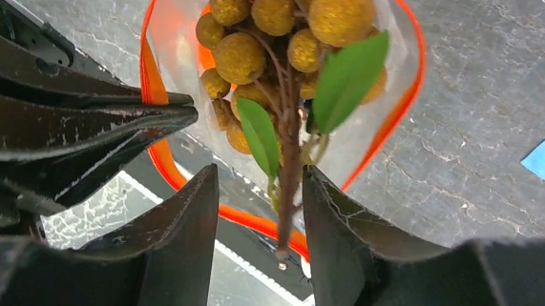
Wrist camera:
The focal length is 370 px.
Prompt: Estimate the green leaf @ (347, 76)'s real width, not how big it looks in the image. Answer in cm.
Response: Something like 2.1 cm.

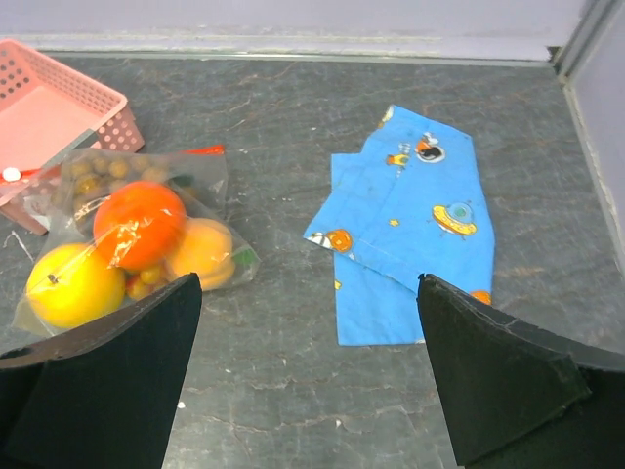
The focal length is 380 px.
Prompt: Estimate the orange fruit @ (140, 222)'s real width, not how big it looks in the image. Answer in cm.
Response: Something like 8.4 cm.

